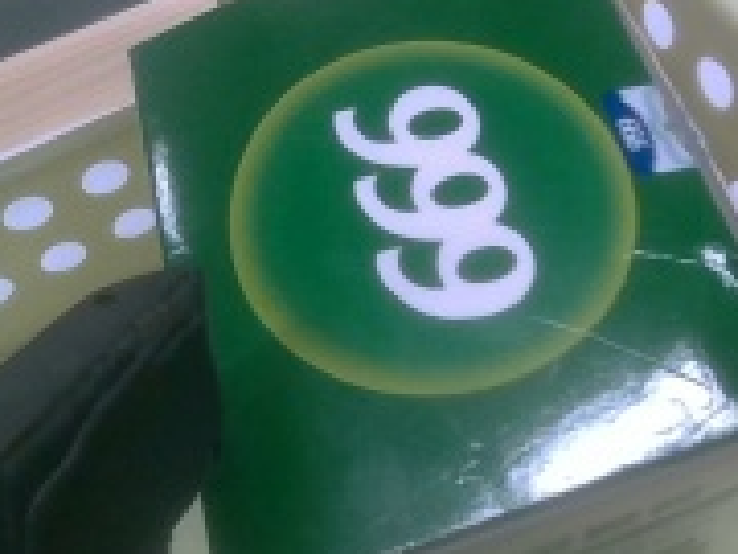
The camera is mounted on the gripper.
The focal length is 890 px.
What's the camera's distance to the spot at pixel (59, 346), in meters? 0.079 m
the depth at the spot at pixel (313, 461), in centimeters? 10.6 cm
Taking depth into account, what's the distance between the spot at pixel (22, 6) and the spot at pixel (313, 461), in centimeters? 8.8 cm
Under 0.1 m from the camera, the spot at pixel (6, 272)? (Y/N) N
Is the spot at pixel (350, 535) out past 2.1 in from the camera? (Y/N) Y
